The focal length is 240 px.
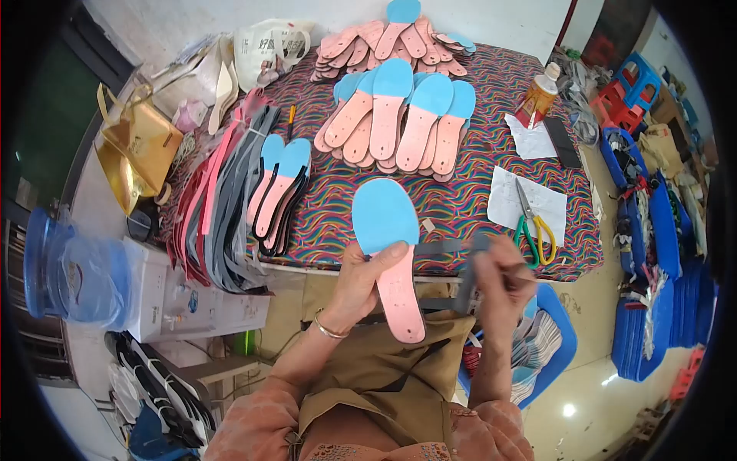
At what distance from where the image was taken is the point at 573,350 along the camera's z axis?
0.717 meters

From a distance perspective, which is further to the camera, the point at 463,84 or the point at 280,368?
the point at 463,84

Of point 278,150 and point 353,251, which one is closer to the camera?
point 353,251

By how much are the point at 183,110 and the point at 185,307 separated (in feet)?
2.282

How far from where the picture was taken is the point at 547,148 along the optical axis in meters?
0.439

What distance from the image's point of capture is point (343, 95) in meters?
0.464

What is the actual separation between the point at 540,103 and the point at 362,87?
1.338 ft

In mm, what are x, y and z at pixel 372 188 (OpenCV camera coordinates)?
(7, -42, 256)

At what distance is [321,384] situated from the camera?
342 millimetres

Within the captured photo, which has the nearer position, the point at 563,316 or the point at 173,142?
the point at 173,142

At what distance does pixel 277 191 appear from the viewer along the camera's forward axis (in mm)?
453

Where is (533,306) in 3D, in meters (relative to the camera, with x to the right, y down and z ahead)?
(0.815, 0.389, 0.891)

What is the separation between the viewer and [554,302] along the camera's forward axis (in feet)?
2.630

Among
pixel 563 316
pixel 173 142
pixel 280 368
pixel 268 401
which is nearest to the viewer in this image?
pixel 268 401

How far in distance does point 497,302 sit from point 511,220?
0.280 m

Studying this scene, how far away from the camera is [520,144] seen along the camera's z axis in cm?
45.1

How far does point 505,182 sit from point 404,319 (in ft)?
1.181

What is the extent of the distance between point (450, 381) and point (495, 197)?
0.406 m

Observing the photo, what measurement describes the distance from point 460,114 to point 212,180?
58.7 centimetres

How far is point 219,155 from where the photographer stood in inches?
19.83

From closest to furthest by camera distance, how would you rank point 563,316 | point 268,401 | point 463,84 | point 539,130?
point 268,401, point 463,84, point 539,130, point 563,316

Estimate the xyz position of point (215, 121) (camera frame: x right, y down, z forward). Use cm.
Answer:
(-47.9, -33.6, 58.4)

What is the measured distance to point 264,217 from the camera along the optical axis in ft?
1.434
